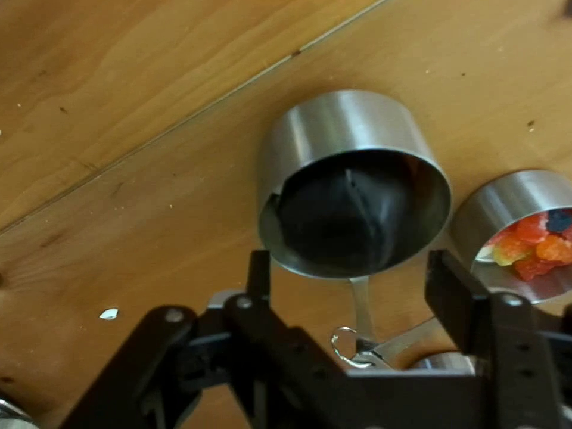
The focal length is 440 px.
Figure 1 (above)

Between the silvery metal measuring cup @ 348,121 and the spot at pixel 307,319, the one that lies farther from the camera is the spot at pixel 307,319.
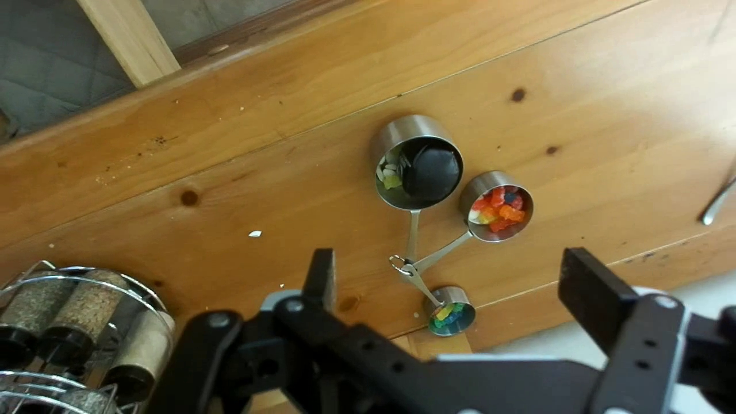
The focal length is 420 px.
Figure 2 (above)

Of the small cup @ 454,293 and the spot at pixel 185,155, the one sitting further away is the small cup @ 454,293.
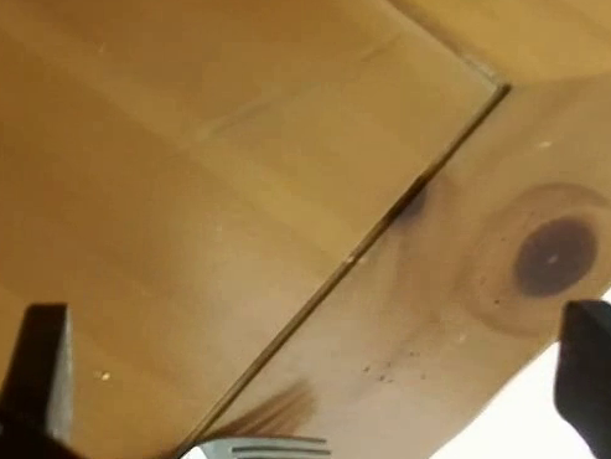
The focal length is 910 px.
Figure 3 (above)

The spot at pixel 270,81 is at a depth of 287 millimetres.
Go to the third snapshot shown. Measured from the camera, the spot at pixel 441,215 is 314 millimetres away.
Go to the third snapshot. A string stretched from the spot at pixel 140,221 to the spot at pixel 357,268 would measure 76 millimetres.
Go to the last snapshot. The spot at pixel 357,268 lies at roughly 318 millimetres from the camera.
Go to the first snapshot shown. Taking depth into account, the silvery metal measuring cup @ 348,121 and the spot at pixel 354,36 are 37 millimetres apart.
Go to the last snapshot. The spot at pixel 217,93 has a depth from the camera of 285 millimetres.
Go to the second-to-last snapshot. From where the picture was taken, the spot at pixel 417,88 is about 393 millimetres away.
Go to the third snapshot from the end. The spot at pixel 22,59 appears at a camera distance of 185 millimetres.
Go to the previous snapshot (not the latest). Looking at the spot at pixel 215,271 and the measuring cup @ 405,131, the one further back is the spot at pixel 215,271.
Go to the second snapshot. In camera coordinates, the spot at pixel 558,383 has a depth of 88 millimetres.
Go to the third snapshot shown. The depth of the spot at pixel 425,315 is 329 millimetres.
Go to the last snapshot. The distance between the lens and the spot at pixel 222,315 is 317 millimetres.
